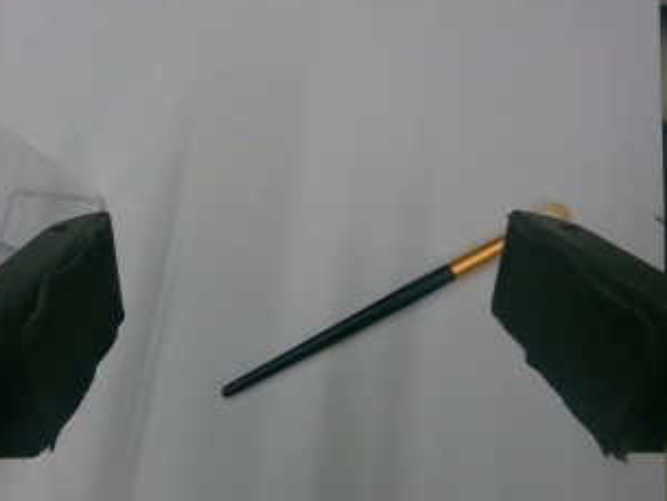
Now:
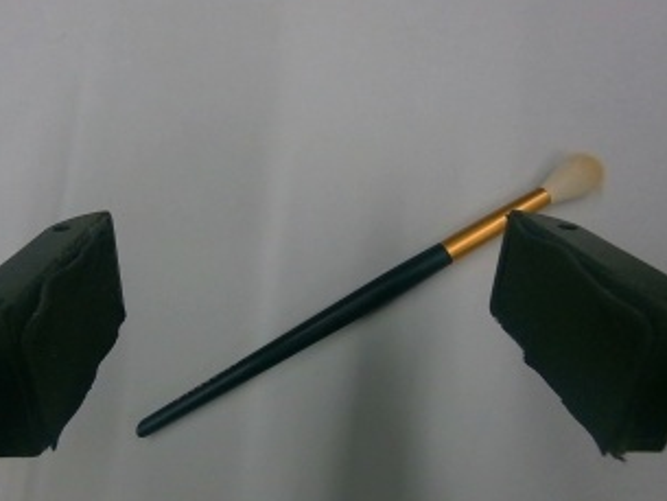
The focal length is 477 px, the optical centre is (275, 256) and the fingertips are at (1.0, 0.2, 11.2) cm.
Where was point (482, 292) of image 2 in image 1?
[483, 297]
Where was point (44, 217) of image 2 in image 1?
[158, 244]
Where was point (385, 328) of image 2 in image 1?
[403, 327]
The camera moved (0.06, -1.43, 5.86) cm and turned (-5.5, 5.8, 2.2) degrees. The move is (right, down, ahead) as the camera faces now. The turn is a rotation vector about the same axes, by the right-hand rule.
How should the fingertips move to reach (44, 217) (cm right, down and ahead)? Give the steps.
In image 1: (158, 244)
Lens distortion: small
Without the rotation = (158, 244) rotated by (5.5, -5.8, -2.2) degrees = (103, 202)
Parallax in x = 103 − 44 = 59 px
Pixels from centre = 103 − 275 = -172 px
Depth = (focal length × move right − pixels from centre × move ahead) / parallax = (477 × 0.06 − (-172) × 5.86) / 59 = (28.62 − (-1007.92)) / 59 = 1036.54 / 59 = 17.6 cm
Right of the camera = (x − centre x) × depth / focal length = (44 − 275) × 17.6 / 477 = -8.5 cm
Down from the camera = (y − centre y) × depth / focal length = (217 − 256) × 17.6 / 477 = -1.4 cm
From the fingertips = (right, down, depth) − fingertips = (-8.5, -1.4, 17.6) − (1.0, 0.2, 11.2) = (-9.5, -1.6, 6.4) cm
Is that point where the fingertips would close? no
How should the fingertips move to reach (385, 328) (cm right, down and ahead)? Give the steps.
In image 1: (403, 327)
Lens distortion: small
Without the rotation = (403, 327) rotated by (5.5, -5.8, -2.2) degrees = (353, 276)
Parallax in y = 276 − 328 = -52 px
Pixels from centre = 276 − 256 = 20 px
Depth = (focal length × move down − pixels from centre × move ahead) / parallax = (477 × (-1.43) − 20 × 5.86) / (-52) = (-682.11 − 117.2) / (-52) = -799.31 / (-52) = 15.4 cm
Right of the camera = (x − centre x) × depth / focal length = (385 − 275) × 15.4 / 477 = 3.6 cm
Down from the camera = (y − centre y) × depth / focal length = (328 − 256) × 15.4 / 477 = 2.3 cm
From the fingertips = (right, down, depth) − fingertips = (3.6, 2.3, 15.4) − (1.0, 0.2, 11.2) = (2.6, 2.1, 4.2) cm
Is that point where the fingertips would close? no
